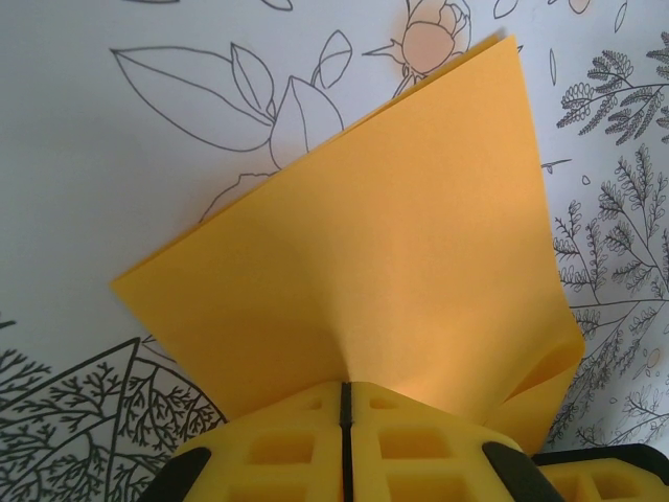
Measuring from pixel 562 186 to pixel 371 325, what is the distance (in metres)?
0.07

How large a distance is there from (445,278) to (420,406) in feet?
0.11

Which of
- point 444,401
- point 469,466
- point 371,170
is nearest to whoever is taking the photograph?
point 469,466

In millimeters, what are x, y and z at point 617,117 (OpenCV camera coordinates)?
(82, -39, 118)

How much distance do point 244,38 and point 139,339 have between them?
54 millimetres

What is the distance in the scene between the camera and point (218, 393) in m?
0.08

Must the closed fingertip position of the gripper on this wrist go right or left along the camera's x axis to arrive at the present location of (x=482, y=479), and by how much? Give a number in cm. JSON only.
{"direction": "right", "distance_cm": 1.8}

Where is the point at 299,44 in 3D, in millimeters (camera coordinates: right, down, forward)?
(-7, -36, 71)

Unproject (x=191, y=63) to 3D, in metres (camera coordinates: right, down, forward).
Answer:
(-0.023, -0.030, 0.064)

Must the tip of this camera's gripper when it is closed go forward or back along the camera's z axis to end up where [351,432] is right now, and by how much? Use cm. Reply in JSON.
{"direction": "back", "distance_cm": 2.5}

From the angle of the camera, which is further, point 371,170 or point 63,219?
point 371,170

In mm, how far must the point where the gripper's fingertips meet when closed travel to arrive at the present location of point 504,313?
51

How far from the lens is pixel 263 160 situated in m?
0.07

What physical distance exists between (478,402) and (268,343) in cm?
7.0

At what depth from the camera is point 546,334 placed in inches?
4.94

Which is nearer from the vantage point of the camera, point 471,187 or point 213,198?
point 213,198

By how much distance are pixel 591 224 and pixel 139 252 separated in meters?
0.13

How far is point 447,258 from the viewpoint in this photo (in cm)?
9.8

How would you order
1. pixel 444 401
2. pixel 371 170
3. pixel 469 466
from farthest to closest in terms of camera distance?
pixel 444 401 → pixel 371 170 → pixel 469 466

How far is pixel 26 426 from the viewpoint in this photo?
65 mm

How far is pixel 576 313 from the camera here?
5.25 inches

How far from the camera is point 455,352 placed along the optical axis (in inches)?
4.24

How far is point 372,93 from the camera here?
80 mm

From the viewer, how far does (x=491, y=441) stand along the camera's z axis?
0.06 m

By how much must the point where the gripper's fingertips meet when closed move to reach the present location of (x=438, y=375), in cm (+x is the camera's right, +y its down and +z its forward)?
(2.5, -0.2, 1.3)

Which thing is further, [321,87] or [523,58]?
[523,58]

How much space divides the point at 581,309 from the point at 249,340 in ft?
0.37
